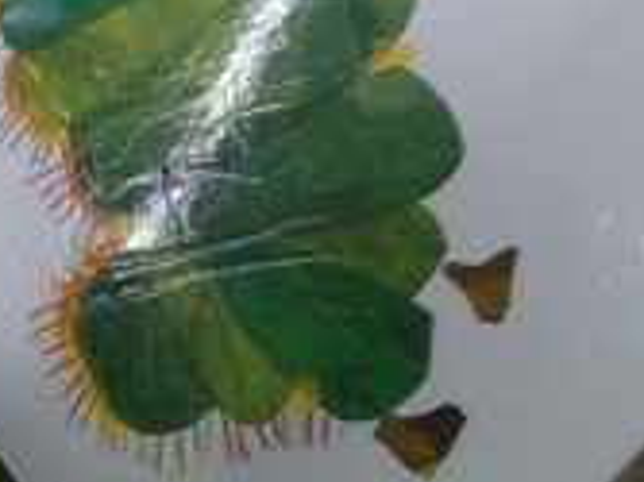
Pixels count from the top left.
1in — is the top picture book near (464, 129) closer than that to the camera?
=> no
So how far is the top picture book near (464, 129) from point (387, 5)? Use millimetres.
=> Looks like 13mm.
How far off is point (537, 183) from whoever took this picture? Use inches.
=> Somewhere near 2.8in.
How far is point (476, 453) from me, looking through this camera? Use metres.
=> The camera is 0.070m from point (476, 453).
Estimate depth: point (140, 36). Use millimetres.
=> 81mm or so.
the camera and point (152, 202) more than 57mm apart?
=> yes
